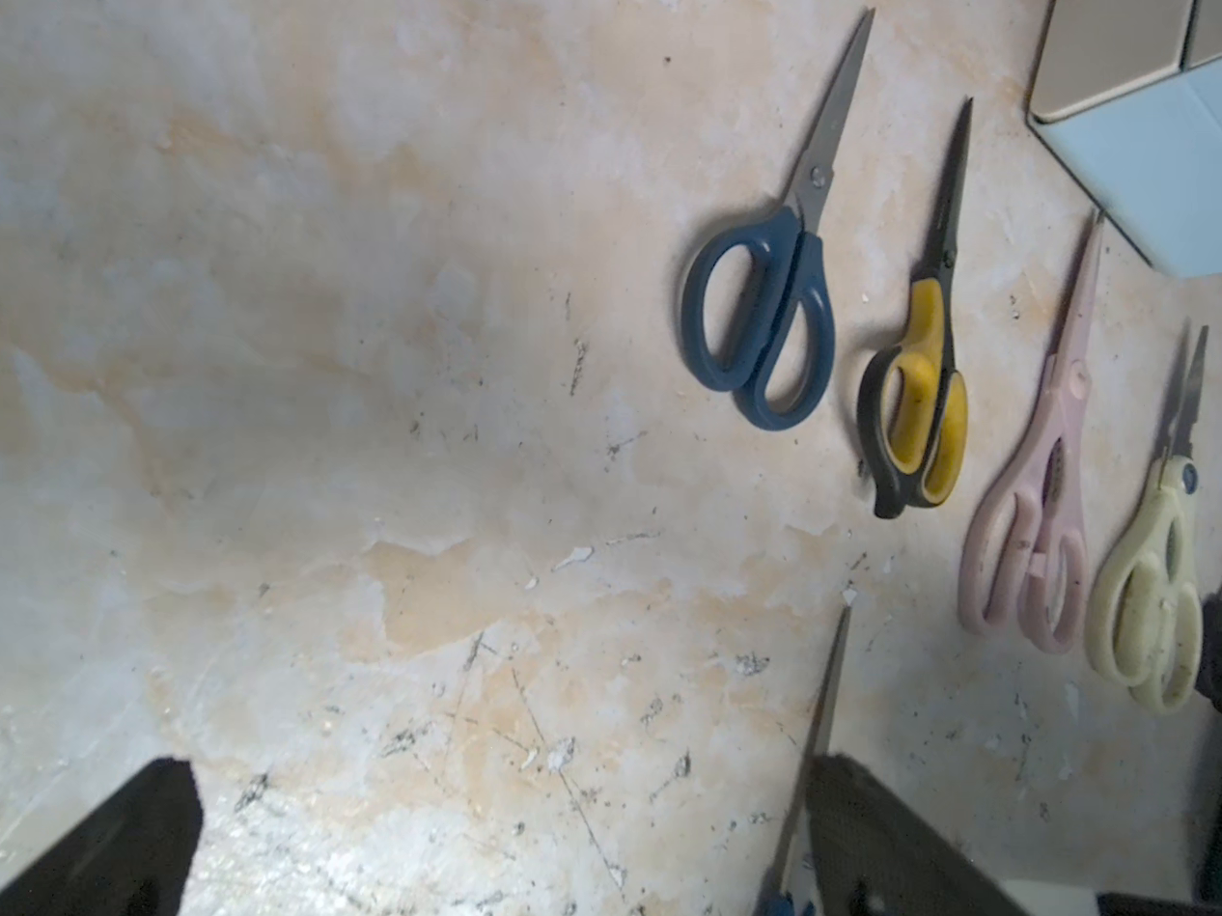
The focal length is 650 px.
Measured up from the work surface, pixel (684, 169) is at 0.0 cm.
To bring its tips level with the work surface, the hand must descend 8.5 cm.
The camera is 17.4 cm above the work surface.
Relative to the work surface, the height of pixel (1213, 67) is 6.4 cm.
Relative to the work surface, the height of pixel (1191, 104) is 5.3 cm.
